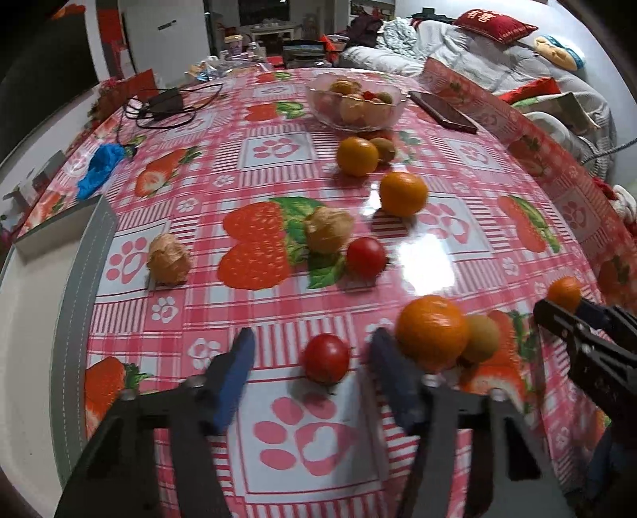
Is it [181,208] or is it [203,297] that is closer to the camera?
[203,297]

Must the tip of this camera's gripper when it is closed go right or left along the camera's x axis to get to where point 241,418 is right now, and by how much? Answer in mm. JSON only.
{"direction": "left", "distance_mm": 34}

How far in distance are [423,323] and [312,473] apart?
8.8 cm

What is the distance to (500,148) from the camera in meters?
0.264

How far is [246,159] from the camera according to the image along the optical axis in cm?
21.4

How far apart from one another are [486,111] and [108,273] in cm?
59.7

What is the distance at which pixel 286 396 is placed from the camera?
0.354ft

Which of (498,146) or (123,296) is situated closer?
(123,296)

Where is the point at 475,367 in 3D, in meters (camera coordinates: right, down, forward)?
(0.095, 0.055, 0.111)

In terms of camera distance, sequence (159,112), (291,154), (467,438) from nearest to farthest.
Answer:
(467,438) → (291,154) → (159,112)

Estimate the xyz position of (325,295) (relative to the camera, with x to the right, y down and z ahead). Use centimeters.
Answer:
(0.7, 1.3, 13.7)

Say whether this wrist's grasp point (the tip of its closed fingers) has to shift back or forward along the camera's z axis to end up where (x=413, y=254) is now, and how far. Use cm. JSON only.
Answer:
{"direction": "forward", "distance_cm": 2.2}

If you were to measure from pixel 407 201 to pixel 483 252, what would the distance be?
7.5 cm

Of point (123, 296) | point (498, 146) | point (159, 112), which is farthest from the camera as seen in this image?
point (159, 112)

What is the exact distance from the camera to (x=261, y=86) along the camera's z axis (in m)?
0.375

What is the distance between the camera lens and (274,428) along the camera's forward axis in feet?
0.324

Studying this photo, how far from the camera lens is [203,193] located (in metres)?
0.187

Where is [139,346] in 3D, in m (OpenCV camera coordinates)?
(-0.106, 0.046, 0.117)

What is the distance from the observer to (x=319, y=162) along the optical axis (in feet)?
0.683

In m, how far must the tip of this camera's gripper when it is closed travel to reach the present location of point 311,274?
0.036

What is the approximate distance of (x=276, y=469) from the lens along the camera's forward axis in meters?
0.087

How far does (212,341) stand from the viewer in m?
0.122

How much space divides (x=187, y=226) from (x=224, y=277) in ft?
0.197

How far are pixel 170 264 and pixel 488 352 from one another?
0.607ft

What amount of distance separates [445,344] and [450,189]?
0.164 meters

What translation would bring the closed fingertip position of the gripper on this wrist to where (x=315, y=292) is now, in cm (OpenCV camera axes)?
(0.2, -2.3, 0.8)

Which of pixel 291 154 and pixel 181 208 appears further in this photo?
pixel 291 154
